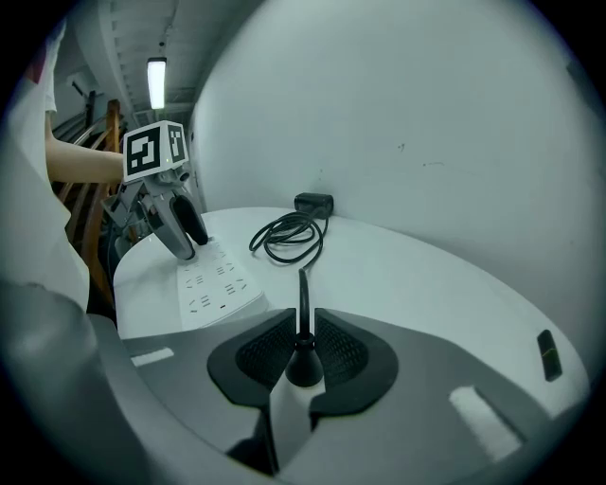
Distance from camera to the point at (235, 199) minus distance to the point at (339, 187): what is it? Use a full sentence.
The camera's distance to the point at (235, 199) is greater than its distance to the point at (339, 187) by 62.7 cm.

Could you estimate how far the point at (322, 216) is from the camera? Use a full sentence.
In this image, the depth of the point at (322, 216) is roughly 41.8 cm.

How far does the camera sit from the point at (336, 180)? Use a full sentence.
The point at (336, 180) lies at roughly 41.5 cm from the camera.

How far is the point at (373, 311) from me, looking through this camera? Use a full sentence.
The distance between the lens and the point at (373, 311) is 14.4 cm.

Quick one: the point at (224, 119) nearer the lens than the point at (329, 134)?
no

